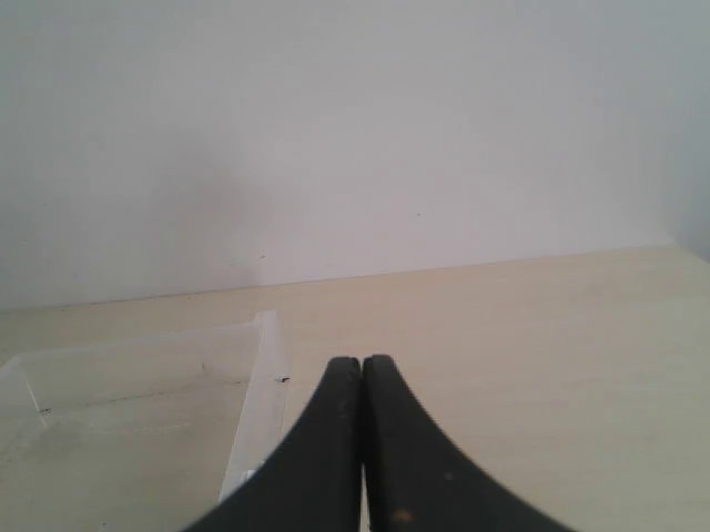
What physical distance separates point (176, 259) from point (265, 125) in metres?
0.217

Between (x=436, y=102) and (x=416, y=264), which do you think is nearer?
(x=436, y=102)

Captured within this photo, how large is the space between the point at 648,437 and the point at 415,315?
261 mm

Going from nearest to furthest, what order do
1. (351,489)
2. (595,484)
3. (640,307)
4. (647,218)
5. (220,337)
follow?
(351,489) → (595,484) → (220,337) → (640,307) → (647,218)

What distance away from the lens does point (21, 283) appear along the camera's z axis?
714 millimetres

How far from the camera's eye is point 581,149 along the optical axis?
25.39 inches

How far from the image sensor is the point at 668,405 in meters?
0.436

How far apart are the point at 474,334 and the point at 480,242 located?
0.173m

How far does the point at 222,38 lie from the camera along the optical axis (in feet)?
1.885

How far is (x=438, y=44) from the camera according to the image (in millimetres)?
583

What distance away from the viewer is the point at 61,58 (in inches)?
22.89

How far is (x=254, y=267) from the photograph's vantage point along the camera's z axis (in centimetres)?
71.3

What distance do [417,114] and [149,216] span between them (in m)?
0.346

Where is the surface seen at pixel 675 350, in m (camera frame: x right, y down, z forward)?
(0.293, 0.096, 0.503)

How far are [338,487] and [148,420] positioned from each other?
1.533ft

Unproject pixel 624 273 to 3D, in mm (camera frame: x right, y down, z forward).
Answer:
(323, 33, 657)

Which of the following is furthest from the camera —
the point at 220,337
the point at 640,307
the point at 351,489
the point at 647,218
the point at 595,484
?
the point at 647,218

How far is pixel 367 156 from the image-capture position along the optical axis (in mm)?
642

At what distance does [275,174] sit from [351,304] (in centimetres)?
17.9

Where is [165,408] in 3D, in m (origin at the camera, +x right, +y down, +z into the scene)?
(-0.169, 0.147, 0.497)

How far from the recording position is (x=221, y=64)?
1.928ft

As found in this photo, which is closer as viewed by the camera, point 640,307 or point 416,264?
point 640,307

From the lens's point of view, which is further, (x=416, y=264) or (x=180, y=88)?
(x=416, y=264)
